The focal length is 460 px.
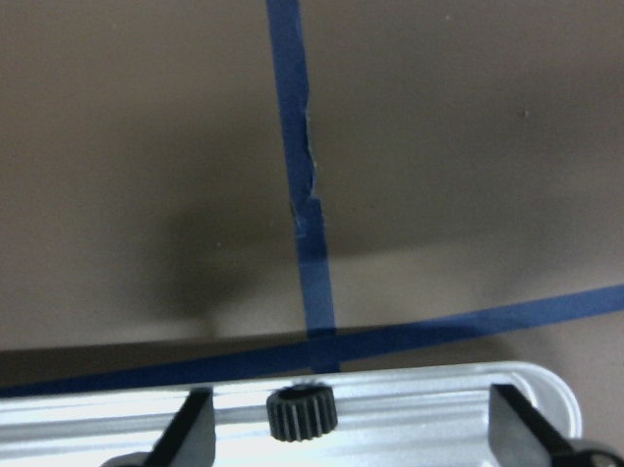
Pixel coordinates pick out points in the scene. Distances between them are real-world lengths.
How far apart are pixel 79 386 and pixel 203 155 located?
8.7 centimetres

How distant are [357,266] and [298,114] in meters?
0.054

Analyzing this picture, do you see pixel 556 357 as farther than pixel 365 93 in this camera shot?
Yes

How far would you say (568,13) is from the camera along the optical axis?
5.84 inches

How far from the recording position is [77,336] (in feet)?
0.487

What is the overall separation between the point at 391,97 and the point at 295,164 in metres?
0.038

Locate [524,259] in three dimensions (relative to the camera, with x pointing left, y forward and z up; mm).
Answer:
(-74, 160, -9)

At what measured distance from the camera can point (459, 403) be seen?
0.164 m

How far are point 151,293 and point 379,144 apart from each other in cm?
8.9

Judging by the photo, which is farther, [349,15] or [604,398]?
[604,398]

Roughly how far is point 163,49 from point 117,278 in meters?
0.073

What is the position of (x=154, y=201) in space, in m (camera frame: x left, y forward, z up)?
(0.050, 0.145, 0.010)

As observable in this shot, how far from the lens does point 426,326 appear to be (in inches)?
6.30

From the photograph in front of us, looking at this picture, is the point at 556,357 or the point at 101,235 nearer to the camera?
the point at 101,235

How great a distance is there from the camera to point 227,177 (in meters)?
0.146

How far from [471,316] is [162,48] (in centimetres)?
13.4

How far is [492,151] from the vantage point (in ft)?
0.502

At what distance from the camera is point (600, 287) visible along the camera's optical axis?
16.5 cm

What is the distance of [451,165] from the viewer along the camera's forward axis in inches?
5.99

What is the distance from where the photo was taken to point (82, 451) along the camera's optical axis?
15.2 centimetres

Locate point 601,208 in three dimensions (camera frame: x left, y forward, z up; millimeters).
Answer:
(-102, 160, 9)
